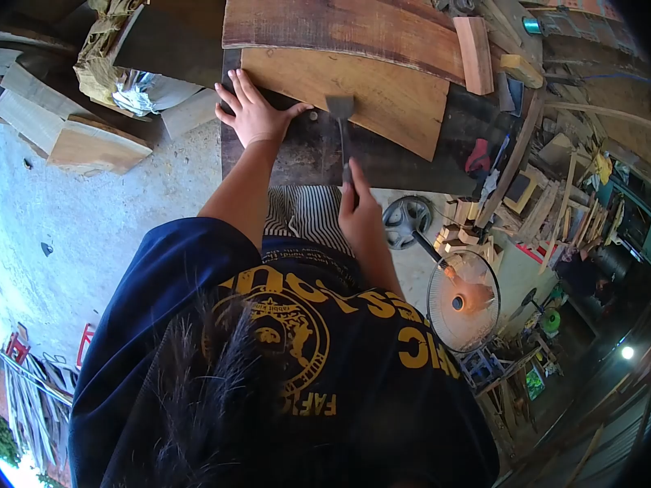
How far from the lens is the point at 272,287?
0.585 feet

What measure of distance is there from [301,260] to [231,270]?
0.17 metres

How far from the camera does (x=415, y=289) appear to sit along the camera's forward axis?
6.775 feet

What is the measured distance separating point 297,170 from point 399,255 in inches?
57.27

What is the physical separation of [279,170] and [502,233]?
2.37m

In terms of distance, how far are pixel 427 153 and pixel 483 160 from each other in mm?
178

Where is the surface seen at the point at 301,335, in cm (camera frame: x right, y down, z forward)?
(-1.5, 5.9, 15.4)

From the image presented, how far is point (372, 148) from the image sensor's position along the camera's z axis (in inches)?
19.00

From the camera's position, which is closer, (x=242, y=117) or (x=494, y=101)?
(x=242, y=117)

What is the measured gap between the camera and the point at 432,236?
1738mm

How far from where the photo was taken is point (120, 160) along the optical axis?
83.4 centimetres

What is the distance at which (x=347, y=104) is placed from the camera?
0.39 meters

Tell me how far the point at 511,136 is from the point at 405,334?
2.273 ft

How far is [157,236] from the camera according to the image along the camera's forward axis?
213 millimetres

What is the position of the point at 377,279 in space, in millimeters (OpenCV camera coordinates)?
(77, 52, 363)

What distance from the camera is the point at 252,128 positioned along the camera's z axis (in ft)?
1.22

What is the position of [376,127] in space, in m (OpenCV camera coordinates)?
(0.100, -0.224, 0.441)

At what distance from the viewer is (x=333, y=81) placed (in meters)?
0.38

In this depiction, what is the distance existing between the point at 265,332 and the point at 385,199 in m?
1.41
